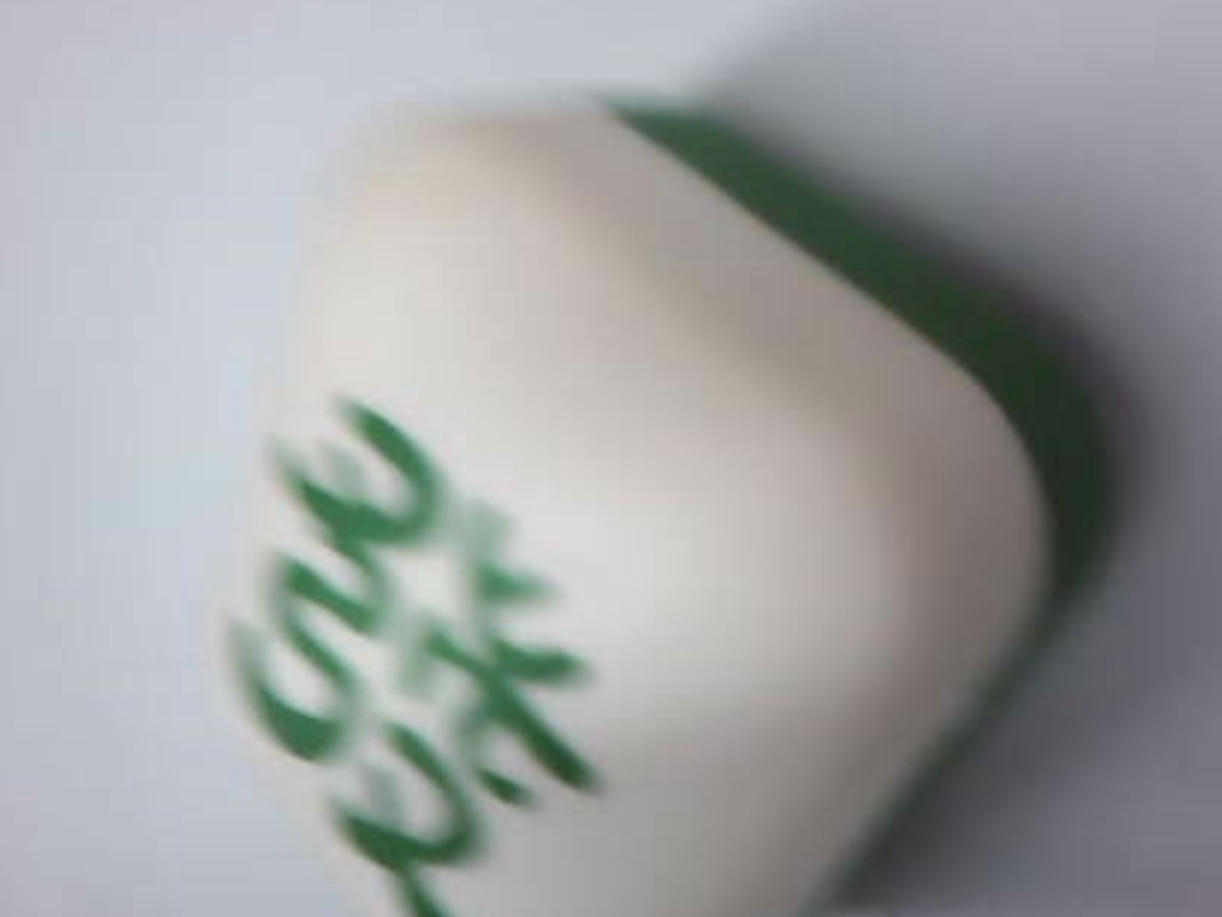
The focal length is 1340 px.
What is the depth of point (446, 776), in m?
0.14
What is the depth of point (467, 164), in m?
0.13
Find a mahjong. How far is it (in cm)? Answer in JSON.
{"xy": [633, 589], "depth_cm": 11.9}
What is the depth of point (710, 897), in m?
0.13
